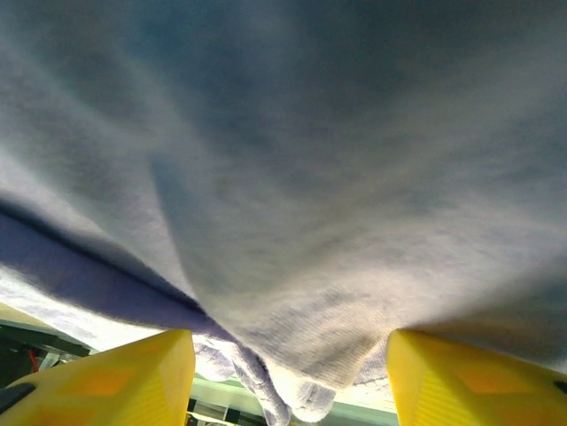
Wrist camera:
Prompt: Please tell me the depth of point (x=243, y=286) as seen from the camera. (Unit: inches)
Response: 3.4 inches

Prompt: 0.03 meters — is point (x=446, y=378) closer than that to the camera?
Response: nope

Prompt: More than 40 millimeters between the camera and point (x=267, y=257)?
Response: yep

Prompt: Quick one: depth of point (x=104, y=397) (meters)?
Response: 0.060 meters

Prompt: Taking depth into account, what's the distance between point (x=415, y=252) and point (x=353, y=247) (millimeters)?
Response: 12 millimeters

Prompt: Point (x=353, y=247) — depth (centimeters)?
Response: 6.9 centimeters

